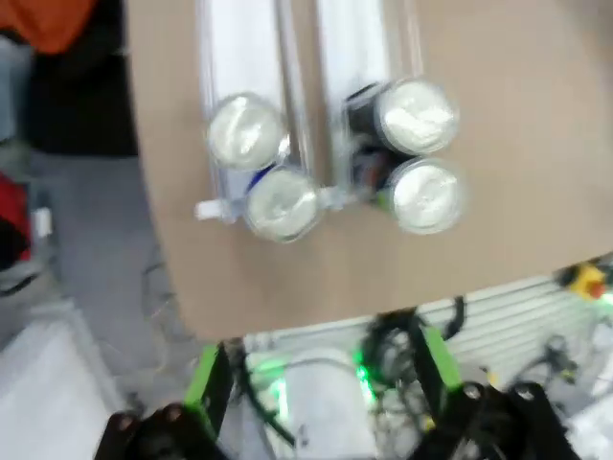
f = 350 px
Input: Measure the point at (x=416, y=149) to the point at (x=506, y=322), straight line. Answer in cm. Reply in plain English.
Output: Straight-line distance, the point at (x=416, y=149) to the point at (x=506, y=322): 58.5 centimeters.
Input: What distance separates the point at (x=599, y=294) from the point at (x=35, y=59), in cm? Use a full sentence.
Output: The actual distance between the point at (x=599, y=294) and the point at (x=35, y=59) is close to 147.9 centimeters.
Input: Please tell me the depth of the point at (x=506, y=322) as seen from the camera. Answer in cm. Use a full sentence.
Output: The point at (x=506, y=322) lies at roughly 63.3 centimeters from the camera.
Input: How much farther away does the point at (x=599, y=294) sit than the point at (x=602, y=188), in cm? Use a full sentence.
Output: Relative to the camera, the point at (x=599, y=294) is deeper than the point at (x=602, y=188) by 11.1 centimeters.
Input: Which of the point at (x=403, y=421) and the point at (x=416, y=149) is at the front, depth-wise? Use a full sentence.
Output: Between the point at (x=403, y=421) and the point at (x=416, y=149), the one more in the foreground is the point at (x=416, y=149).
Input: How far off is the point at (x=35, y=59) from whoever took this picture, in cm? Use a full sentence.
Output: The camera is separated from the point at (x=35, y=59) by 64.6 centimeters.
